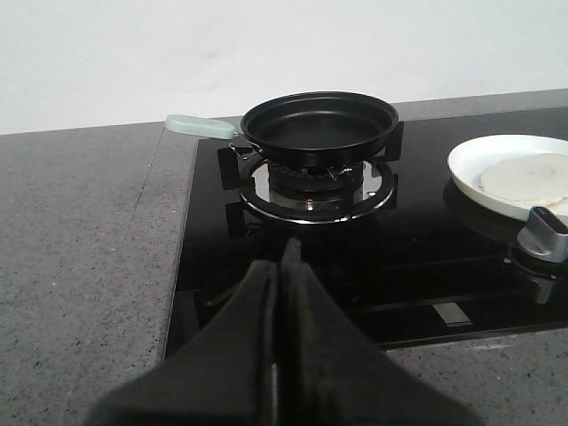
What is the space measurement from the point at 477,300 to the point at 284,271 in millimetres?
279

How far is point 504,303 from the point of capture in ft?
1.110

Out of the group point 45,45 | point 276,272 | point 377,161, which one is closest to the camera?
point 276,272

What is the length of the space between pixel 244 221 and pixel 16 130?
0.498 m

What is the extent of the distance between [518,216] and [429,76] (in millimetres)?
406

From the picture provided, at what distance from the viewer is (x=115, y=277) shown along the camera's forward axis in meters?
0.394

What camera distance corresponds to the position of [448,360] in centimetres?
29.9

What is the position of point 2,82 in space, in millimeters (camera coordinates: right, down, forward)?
(-438, -173, 680)

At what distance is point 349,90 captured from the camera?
0.752m

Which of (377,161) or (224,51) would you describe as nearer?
(377,161)

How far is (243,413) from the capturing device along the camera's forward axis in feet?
0.178

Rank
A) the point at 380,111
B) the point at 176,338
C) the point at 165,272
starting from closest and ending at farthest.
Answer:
1. the point at 176,338
2. the point at 165,272
3. the point at 380,111

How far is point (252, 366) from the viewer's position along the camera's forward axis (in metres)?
0.068

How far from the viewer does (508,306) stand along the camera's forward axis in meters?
0.335

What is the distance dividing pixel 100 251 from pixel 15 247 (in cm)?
9.2

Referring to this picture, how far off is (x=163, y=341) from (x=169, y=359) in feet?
0.920

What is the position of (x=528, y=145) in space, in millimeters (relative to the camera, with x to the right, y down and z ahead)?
(299, -59, 538)

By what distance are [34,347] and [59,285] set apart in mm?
70

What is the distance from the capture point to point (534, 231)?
1.218ft

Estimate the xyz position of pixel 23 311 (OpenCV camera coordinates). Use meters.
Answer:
(-0.216, 0.097, 0.362)

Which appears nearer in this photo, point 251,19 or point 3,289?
point 3,289

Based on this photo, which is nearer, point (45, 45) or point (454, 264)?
point (454, 264)

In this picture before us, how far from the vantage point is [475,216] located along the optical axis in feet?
1.447
